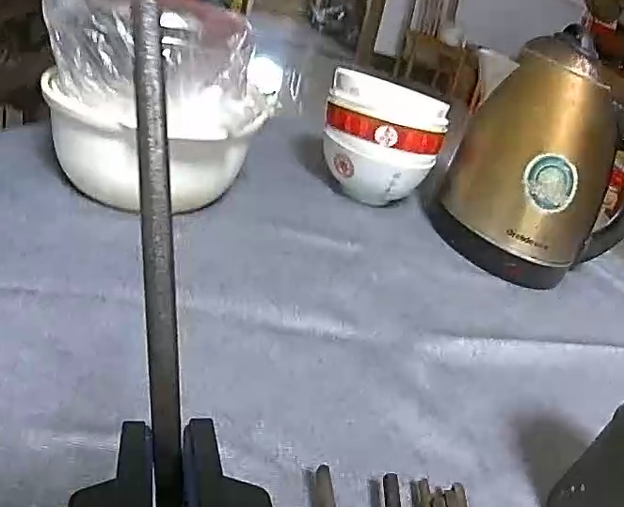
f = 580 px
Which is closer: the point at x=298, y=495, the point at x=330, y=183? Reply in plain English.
The nearer one is the point at x=298, y=495.

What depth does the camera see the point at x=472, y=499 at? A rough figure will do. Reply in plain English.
Close to 282 mm.

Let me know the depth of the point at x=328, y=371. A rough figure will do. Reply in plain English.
337 mm, roughly.

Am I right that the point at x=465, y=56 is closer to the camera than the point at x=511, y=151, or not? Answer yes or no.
no

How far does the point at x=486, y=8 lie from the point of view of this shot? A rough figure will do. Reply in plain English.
Its depth is about 4282 mm.

